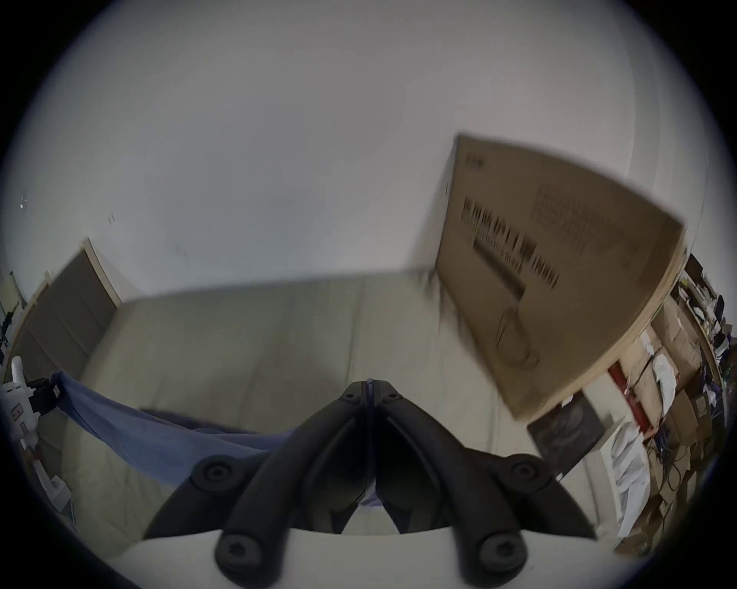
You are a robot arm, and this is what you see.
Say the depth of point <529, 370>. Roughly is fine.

33 cm

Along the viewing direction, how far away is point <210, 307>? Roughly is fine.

53 cm

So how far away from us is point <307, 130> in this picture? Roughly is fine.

43 cm

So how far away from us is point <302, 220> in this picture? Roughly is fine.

60 cm

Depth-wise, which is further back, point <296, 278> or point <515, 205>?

point <296, 278>

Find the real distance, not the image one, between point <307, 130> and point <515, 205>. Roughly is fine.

51 cm

